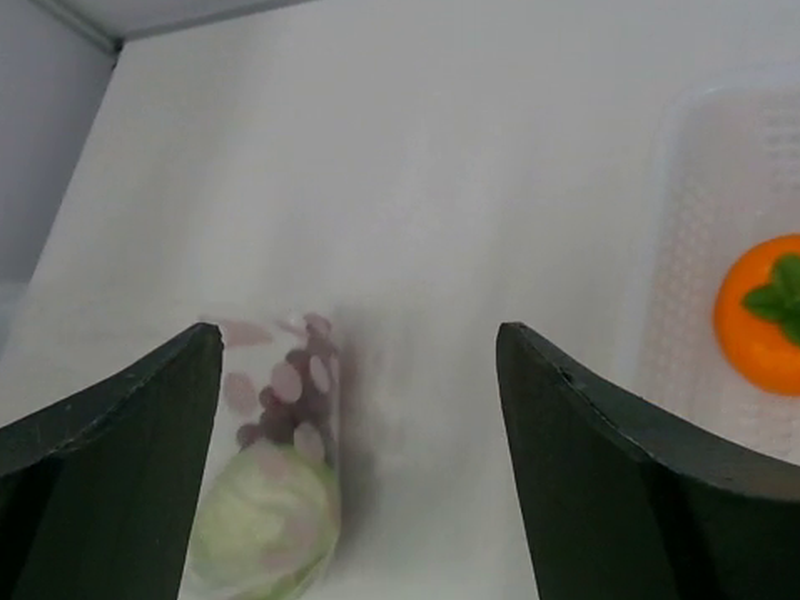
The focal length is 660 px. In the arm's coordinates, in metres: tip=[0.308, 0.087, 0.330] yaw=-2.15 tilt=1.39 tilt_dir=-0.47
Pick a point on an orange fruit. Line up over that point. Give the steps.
Orange fruit: at (772, 306)
Going straight down, the gripper lands at: (640, 490)
Gap right in the image ≈ 0.093 m
Gap up in the image ≈ 0.075 m
Image right, in the arm's axes = (cos(yaw), sin(yaw)) = (cos(-2.15), sin(-2.15)) = (-0.547, -0.837)
Image up, in the arm's axes = (-sin(yaw), cos(yaw)) = (0.837, -0.547)
Move = gap right × image right + gap up × image up = 0.093 × (-0.547, -0.837) + 0.075 × (0.837, -0.547) = (0.012, -0.119) m
Target = tip + move = (0.308, 0.087) + (0.012, -0.119) = (0.320, -0.032) m
Distance to move = √(0.012² + (-0.119)²) = 0.120 m
Lined up already (within 0.02 m)? 0.120 ≥ 0.02, so no
